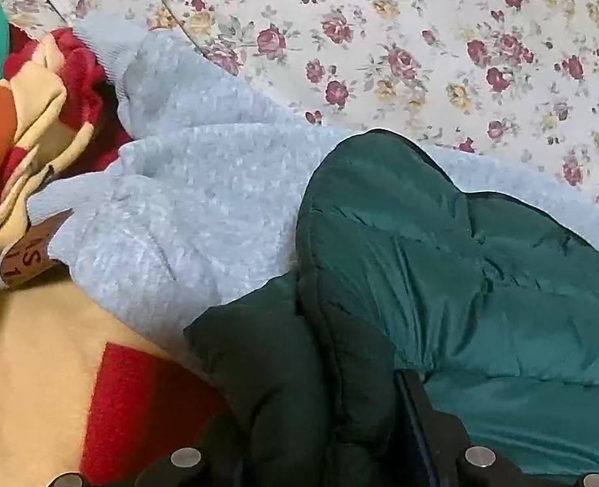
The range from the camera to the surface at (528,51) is 30.8cm.
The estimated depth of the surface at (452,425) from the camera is 8.3cm.
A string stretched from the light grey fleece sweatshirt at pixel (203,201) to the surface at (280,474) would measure 17.6cm.
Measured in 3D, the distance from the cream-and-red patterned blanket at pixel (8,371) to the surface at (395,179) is 19.6cm.
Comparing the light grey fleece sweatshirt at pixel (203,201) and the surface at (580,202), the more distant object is the surface at (580,202).
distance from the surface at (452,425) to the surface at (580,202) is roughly 32.6cm
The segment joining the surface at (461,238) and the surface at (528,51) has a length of 26.5cm.
